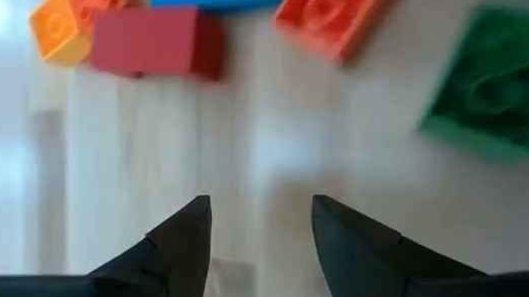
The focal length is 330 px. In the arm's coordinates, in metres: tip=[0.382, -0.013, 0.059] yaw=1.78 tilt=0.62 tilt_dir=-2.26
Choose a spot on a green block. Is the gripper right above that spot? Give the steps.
Green block: at (489, 98)
Going straight down, the gripper lands at: (295, 206)
Error right in the picture ~ 0.072 m
Error up in the picture ~ 0.037 m
Picture right, in the arm's axes = (cos(yaw), sin(yaw)) = (cos(1.78), sin(1.78)) = (-0.208, 0.978)
Picture up, in the arm's axes = (-sin(yaw), cos(yaw)) = (-0.978, -0.208)
Move = error right * picture right + error up * picture up = 0.072 * (-0.208, 0.978) + 0.037 * (-0.978, -0.208) = (-0.051, 0.063) m
Goal = tip + move = (0.382, -0.013) + (-0.051, 0.063) = (0.331, 0.050) m
Distance to move = sqrt((-0.051)**2 + 0.063**2) = 0.081 m
Lined up (within 0.02 m)? 0.081 >= 0.02, so no
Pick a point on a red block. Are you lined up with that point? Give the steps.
Red block: at (157, 40)
Going straight down, the gripper lands at: (295, 206)
Error right in the picture ~ -0.051 m
Error up in the picture ~ 0.075 m
Picture right, in the arm's axes = (cos(yaw), sin(yaw)) = (cos(1.78), sin(1.78)) = (-0.208, 0.978)
Picture up, in the arm's axes = (-sin(yaw), cos(yaw)) = (-0.978, -0.208)
Move = error right * picture right + error up * picture up = -0.051 * (-0.208, 0.978) + 0.075 * (-0.978, -0.208) = (-0.063, -0.065) m
Goal = tip + move = (0.382, -0.013) + (-0.063, -0.065) = (0.319, -0.078) m
Distance to move = sqrt((-0.063)**2 + (-0.065)**2) = 0.091 m
Lined up (within 0.02 m)? 0.091 >= 0.02, so no
